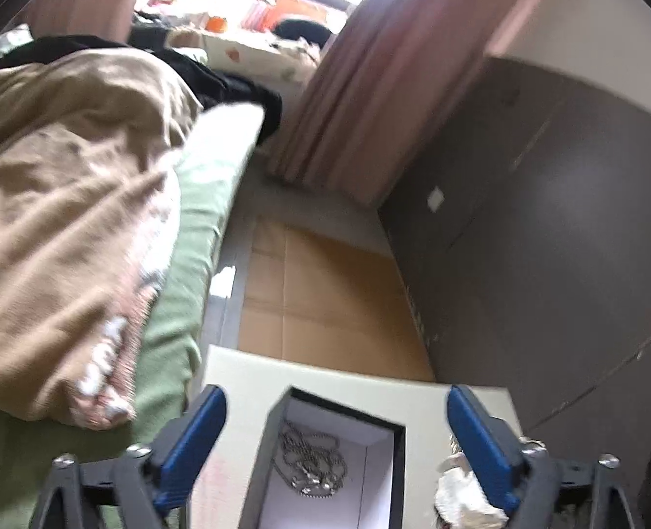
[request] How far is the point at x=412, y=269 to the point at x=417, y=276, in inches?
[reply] 2.1 in
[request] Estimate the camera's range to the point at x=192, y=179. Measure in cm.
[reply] 45.6 cm
